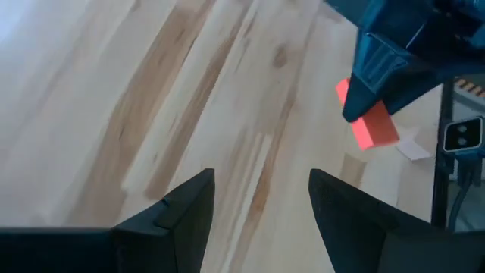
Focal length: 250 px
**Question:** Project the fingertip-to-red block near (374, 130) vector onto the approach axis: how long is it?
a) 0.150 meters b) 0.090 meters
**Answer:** b

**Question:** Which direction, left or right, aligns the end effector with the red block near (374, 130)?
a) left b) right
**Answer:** b

